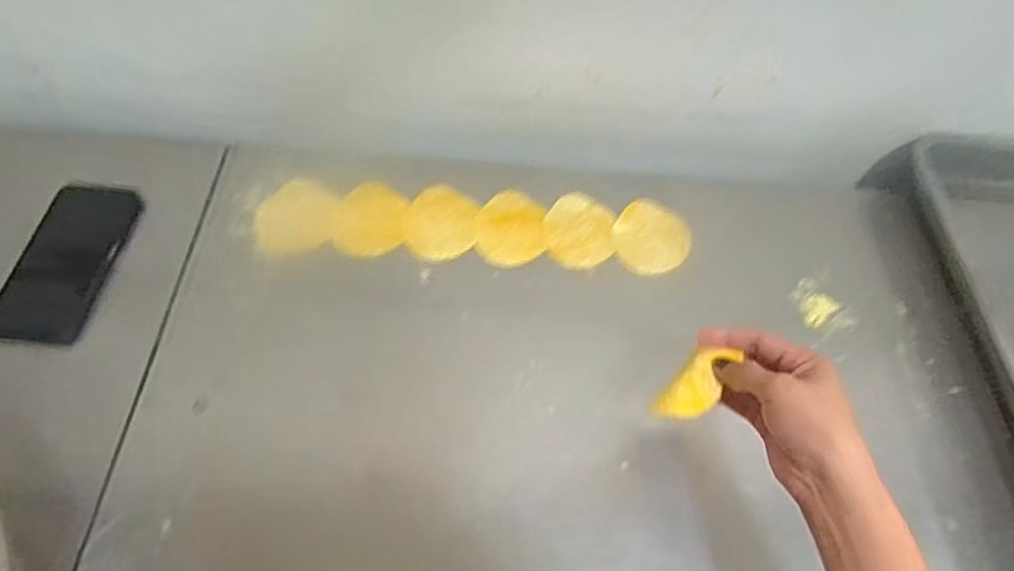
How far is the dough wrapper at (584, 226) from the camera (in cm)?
61.6
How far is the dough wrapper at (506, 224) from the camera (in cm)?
61.1
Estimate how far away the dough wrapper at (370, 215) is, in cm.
59.9
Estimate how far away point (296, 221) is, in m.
0.59
